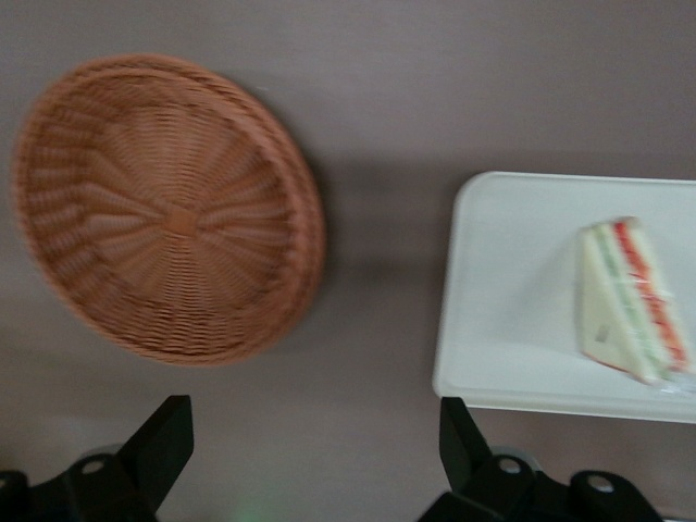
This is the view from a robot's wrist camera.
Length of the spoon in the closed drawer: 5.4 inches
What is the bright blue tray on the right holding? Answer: The tray on the right is white, not bright blue, and it holds a sandwich.
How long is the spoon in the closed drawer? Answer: The spoon in the closed drawer is 5.4 inches long.
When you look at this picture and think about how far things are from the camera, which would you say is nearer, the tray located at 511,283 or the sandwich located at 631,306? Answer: The sandwich
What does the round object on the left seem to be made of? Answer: Woven wicker
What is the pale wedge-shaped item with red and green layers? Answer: A sandwich
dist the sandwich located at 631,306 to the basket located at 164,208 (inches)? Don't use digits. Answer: Seventeen inches
